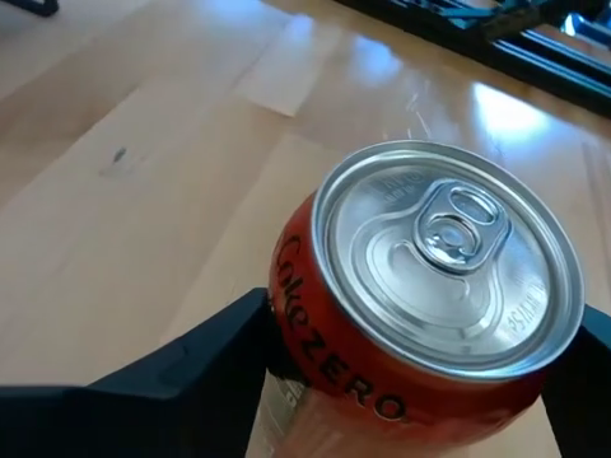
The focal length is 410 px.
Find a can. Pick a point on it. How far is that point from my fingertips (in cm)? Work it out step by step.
Where the fingertips would meet: at (384, 305), depth ≈ 11.0 cm
Can: at (425, 280), depth ≈ 7.8 cm
Forward = object depth − fingertip depth = 7.8 − 11.0 = -3.2 cm
Right of the fingertips ≈ 0.5 cm
Down from the fingertips ≈ -1.0 cm
Distance = √(forward² + right² + down²) = √((-3.2)² + 0.5² + (-1.0)²) = 3.4 cm
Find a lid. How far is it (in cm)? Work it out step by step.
Pixel: (446, 253)
Opposite edges: (346, 160), (548, 362)
Apparent size = √((548 − 346)² + (362 − 160)²) = 286 px
Real size ≈ 5.5 cm
Depth = focal length × real size / apparent size = 410 × 5.5 / 286 = 7.9 cm
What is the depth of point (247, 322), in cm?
8.2
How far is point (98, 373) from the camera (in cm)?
15.7
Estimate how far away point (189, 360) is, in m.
0.066
